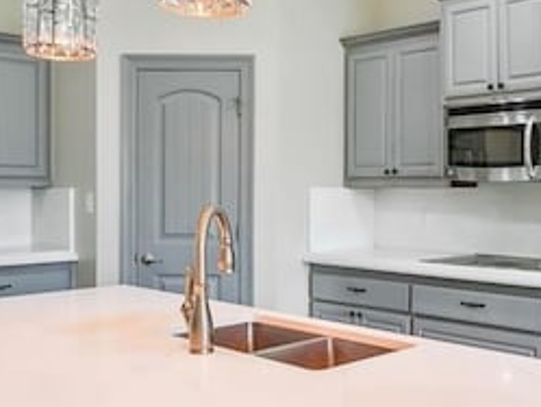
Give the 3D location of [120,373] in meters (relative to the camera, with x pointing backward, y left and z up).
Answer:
(-1.62, 0.30, -0.34)

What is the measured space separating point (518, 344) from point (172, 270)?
1918 mm

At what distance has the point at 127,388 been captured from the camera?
1.50 meters

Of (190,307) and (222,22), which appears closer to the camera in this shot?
(190,307)

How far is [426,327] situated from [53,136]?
246 centimetres

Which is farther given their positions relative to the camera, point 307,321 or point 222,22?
point 222,22

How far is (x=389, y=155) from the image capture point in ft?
14.1

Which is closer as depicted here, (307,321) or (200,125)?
(307,321)

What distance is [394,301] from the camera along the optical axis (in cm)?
381

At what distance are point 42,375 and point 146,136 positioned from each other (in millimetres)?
2782

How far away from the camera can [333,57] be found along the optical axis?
14.7ft

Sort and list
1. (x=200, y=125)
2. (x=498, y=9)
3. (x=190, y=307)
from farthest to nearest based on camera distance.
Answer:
(x=200, y=125), (x=498, y=9), (x=190, y=307)

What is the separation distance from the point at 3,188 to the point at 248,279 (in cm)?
157

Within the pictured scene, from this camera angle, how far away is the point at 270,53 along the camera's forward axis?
13.7 ft

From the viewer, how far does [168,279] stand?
4325 millimetres

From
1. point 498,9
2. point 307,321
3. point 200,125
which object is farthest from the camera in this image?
point 200,125

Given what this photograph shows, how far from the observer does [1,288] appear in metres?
4.21

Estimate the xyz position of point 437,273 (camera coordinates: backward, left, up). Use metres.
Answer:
(-3.56, -0.78, -0.32)

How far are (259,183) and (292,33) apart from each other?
2.77 feet

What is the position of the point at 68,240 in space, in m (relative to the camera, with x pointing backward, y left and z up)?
(-4.55, 1.13, -0.20)

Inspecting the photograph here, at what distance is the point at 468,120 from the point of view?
12.3 feet

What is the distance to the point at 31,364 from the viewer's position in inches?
67.4

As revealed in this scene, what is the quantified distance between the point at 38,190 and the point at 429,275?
8.24 ft
